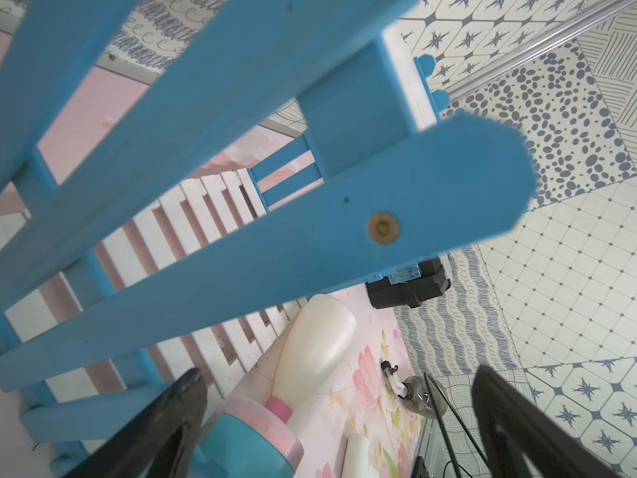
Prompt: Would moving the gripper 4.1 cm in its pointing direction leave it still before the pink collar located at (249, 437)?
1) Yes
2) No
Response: 1)

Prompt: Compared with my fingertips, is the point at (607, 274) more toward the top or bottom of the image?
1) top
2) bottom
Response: 1)

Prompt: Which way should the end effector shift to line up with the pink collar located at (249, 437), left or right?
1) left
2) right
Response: 1)

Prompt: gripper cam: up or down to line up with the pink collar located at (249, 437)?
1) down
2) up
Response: 1)

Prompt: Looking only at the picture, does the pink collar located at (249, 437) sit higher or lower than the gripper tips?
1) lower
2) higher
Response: 1)

